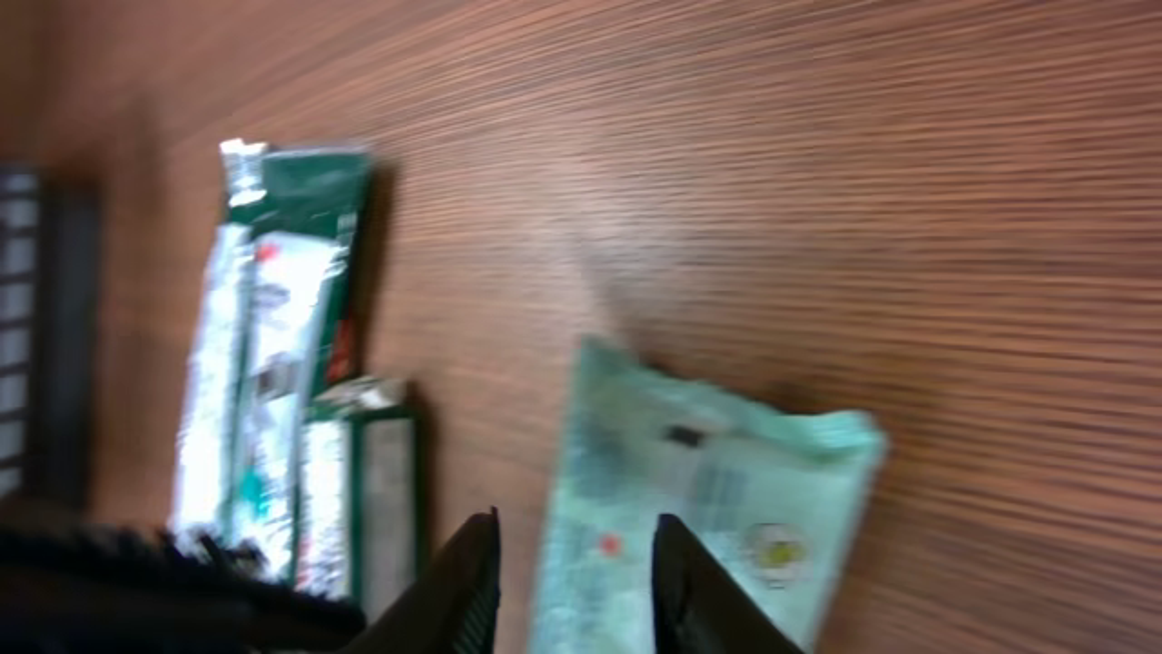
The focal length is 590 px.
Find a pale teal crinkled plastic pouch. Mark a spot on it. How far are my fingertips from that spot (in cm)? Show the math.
Where the fingertips would meet: pixel (573, 541), depth: about 9.5 cm
Pale teal crinkled plastic pouch: pixel (676, 447), depth: about 13.3 cm
Ahead = object depth - fingertip depth = 13.3 - 9.5 = 3.8 cm
Right of the fingertips: about 2.3 cm
Down from the fingertips: about -0.7 cm
Total distance = sqrt(ahead^2 + right^2 + down^2) = sqrt(3.8^2 + 2.3^2 + (-0.7)^2) = 4.5 cm
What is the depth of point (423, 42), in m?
0.244
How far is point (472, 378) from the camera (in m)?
0.212
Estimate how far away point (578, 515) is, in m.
0.150
